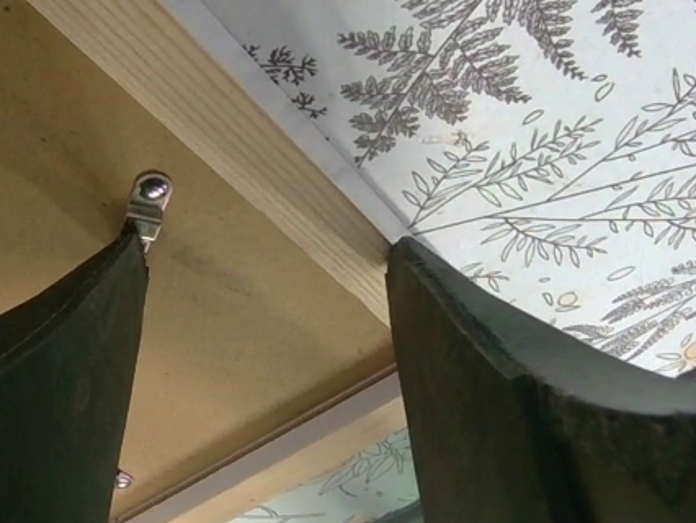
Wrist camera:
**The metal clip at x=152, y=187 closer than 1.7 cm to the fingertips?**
no

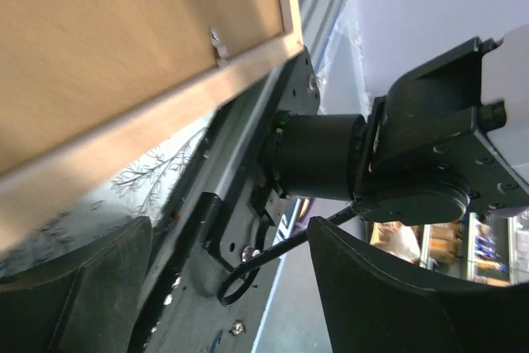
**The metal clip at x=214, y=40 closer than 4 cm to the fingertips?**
no

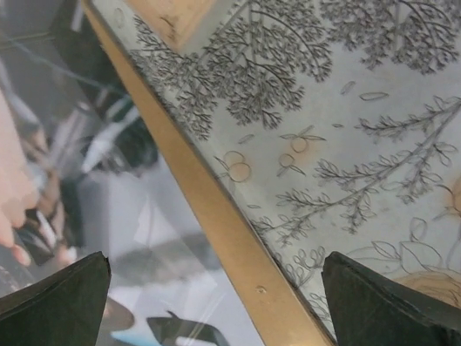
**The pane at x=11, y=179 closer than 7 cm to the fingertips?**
no

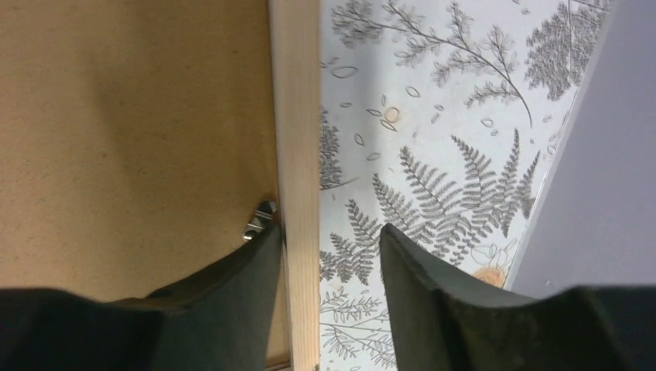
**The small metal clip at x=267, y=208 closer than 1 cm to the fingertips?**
no

